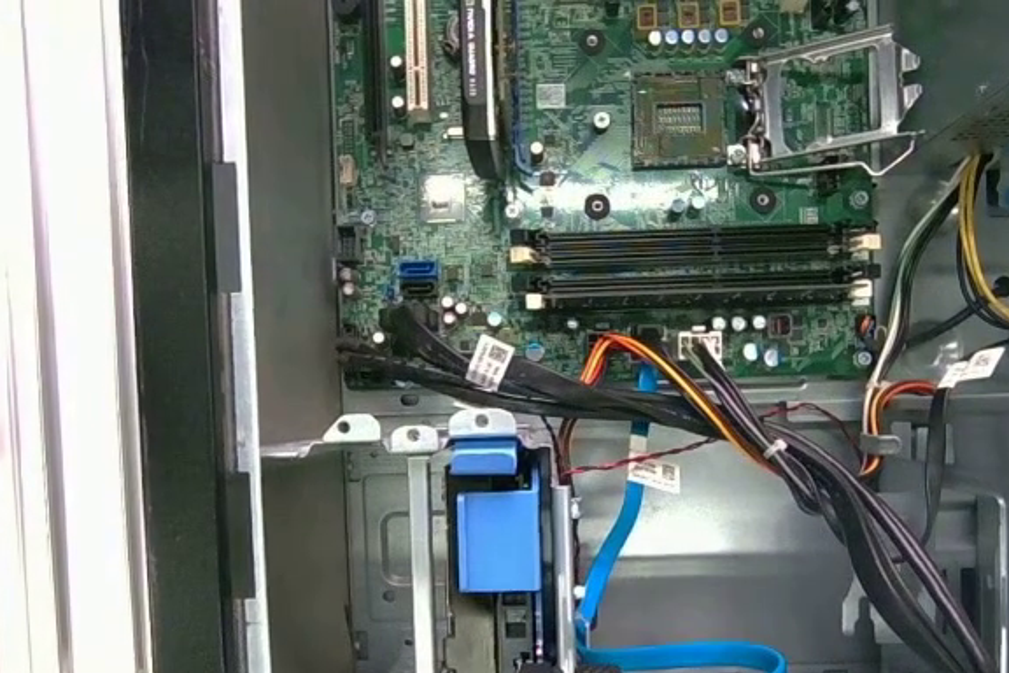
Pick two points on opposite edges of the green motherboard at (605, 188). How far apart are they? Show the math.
True size ≈ 24.6 cm
Edge pixels: (335, 188), (871, 188)
Apparent size = 871 − 335 = 536 px
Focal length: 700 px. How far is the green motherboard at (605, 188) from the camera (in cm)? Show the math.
Distance = focal length × true size ÷ apparent size = 700 × 24.6 ÷ 536 = 32.1 cm
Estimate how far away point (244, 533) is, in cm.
17.3
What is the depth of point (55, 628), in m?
0.352
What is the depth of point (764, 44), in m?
0.313
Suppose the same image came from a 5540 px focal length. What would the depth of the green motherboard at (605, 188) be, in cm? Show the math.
Distance = focal length × true size ÷ apparent size = 5540 × 24.6 ÷ 536 = 254.3 cm
